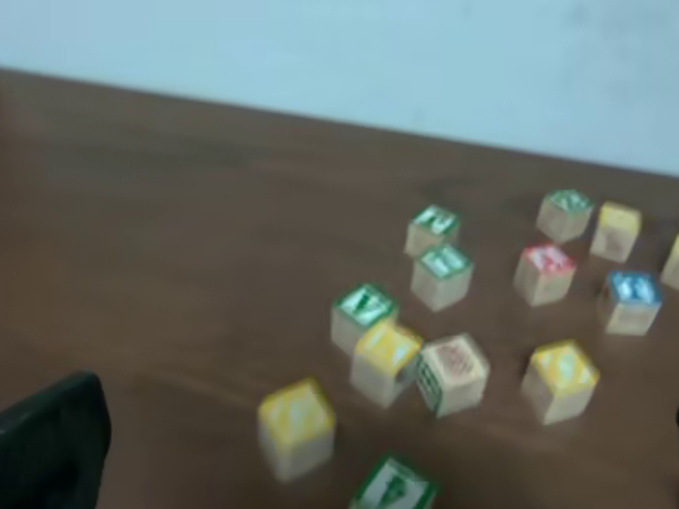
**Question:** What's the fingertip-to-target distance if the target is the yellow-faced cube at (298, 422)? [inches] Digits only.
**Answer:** 8.9

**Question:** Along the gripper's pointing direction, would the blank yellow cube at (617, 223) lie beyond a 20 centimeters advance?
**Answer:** yep

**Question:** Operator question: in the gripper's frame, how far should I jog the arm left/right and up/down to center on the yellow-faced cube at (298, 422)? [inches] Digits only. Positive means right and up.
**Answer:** -1.8, -6.4

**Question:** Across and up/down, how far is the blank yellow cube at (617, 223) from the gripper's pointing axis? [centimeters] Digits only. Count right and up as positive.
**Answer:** +18.1, -15.3

